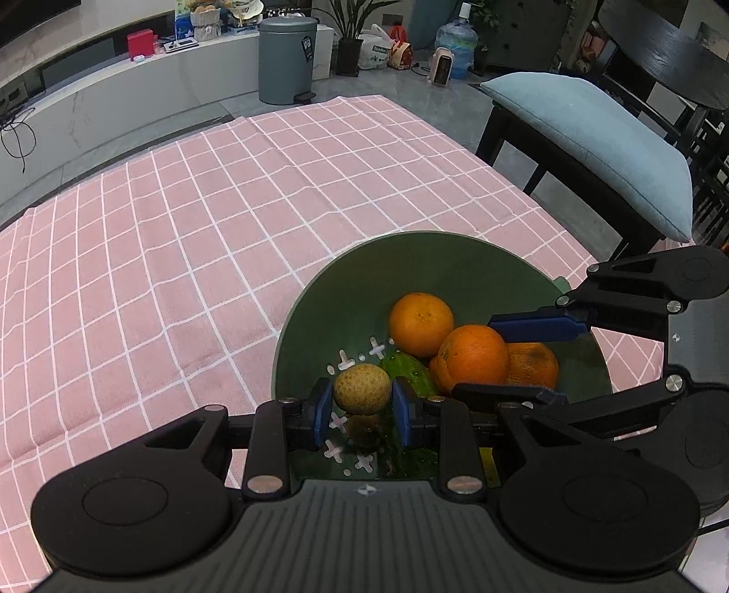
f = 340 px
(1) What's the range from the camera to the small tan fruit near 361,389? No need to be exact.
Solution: Roughly 0.15 m from the viewpoint.
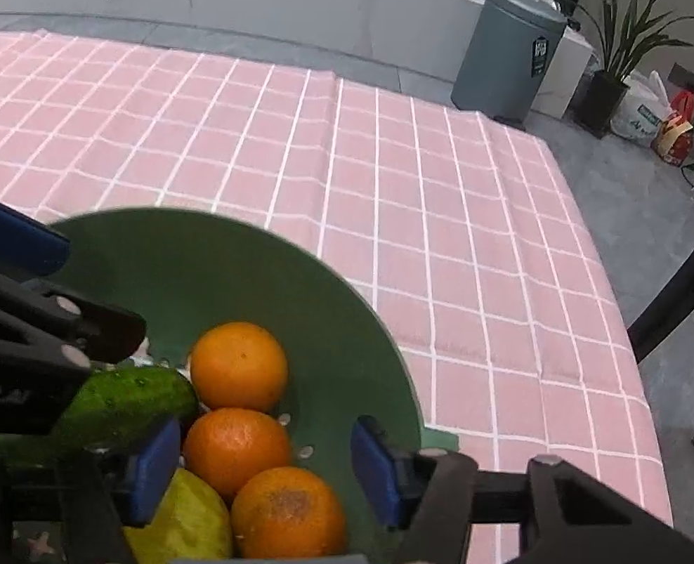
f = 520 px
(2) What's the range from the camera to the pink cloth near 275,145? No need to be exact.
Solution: Roughly 0.42 m from the viewpoint.
